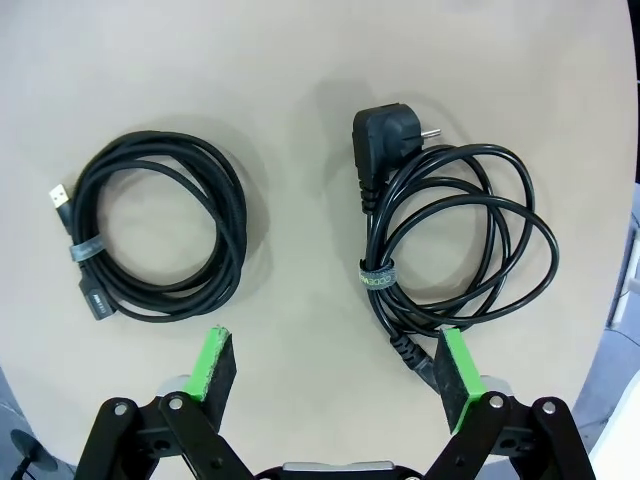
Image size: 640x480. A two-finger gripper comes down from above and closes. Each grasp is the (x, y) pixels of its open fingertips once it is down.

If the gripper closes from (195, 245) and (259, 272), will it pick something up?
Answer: Yes

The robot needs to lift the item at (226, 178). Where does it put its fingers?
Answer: [[151, 262], [173, 330]]

